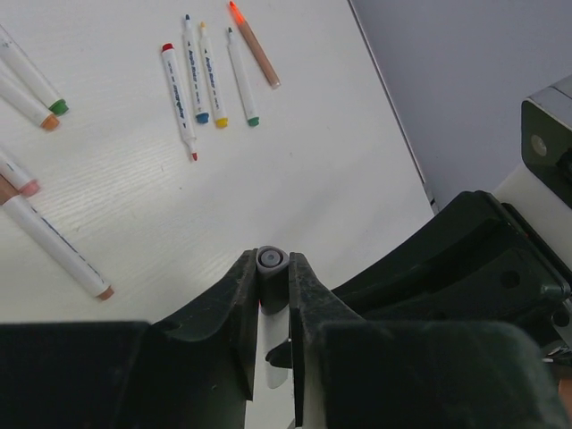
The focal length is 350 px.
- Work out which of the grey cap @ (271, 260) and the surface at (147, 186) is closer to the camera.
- the grey cap @ (271, 260)
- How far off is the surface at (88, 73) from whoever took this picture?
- 27.8cm
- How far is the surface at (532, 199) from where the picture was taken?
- 15.4cm
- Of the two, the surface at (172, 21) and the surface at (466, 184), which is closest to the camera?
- the surface at (172, 21)
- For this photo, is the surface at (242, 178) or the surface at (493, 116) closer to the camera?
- the surface at (242, 178)
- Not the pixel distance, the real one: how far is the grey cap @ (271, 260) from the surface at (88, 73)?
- 25.2cm
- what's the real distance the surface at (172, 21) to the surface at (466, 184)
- 58.1cm
